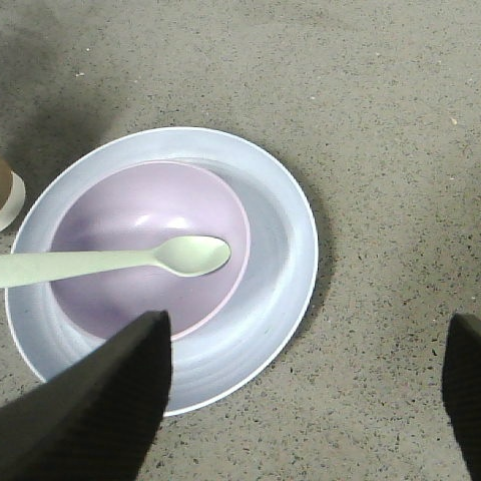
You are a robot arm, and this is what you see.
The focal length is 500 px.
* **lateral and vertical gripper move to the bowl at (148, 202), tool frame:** 122 mm to the left; 51 mm down.
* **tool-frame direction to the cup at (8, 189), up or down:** Down.
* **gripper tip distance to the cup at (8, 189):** 359 mm.
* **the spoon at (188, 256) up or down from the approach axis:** Down.
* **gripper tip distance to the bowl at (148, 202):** 291 mm.
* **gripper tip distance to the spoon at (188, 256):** 261 mm.
